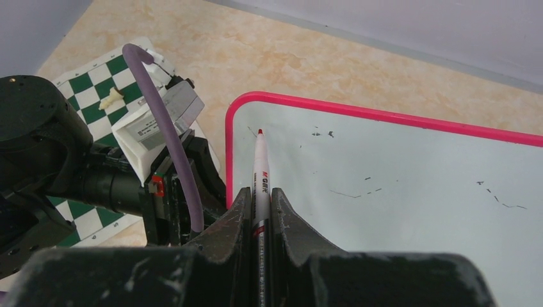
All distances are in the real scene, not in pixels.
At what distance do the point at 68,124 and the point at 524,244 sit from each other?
1.147 feet

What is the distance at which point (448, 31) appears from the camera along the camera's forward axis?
455 mm

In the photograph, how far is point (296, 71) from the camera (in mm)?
497

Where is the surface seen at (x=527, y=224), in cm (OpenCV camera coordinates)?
(18.7, 5.1, 20.0)

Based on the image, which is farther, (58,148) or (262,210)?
(58,148)

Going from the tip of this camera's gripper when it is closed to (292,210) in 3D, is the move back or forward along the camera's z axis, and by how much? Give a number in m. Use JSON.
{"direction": "back", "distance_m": 0.045}

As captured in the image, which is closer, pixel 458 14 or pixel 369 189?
pixel 369 189

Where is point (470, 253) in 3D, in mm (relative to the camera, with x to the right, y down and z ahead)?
(152, 75, 208)

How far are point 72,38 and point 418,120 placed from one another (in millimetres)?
660

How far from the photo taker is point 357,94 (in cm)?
47.4

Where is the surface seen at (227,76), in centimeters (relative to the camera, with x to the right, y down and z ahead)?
(-8.0, -14.4, 50.2)

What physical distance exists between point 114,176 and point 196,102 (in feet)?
0.32

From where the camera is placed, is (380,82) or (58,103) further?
(380,82)

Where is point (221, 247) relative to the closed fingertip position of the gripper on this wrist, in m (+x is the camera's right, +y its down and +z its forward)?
(-0.009, 0.003, -0.079)

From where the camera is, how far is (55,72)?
528 mm

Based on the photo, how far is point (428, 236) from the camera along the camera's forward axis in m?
0.22

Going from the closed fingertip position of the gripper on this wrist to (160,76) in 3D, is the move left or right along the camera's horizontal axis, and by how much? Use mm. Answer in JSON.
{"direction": "left", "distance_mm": 76}

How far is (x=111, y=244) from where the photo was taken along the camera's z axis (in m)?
0.42

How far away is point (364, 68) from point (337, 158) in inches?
13.62

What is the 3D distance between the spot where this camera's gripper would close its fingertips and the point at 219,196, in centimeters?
12.1

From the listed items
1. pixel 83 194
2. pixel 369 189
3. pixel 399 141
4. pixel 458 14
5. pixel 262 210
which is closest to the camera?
pixel 262 210

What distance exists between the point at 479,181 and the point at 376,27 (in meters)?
0.40

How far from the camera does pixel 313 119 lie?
0.20 metres

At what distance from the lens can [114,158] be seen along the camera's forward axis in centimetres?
22.9

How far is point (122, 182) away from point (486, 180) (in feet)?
0.90

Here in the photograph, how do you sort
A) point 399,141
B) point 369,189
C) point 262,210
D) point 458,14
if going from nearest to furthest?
point 262,210
point 399,141
point 369,189
point 458,14

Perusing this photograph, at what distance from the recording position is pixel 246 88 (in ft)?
1.61
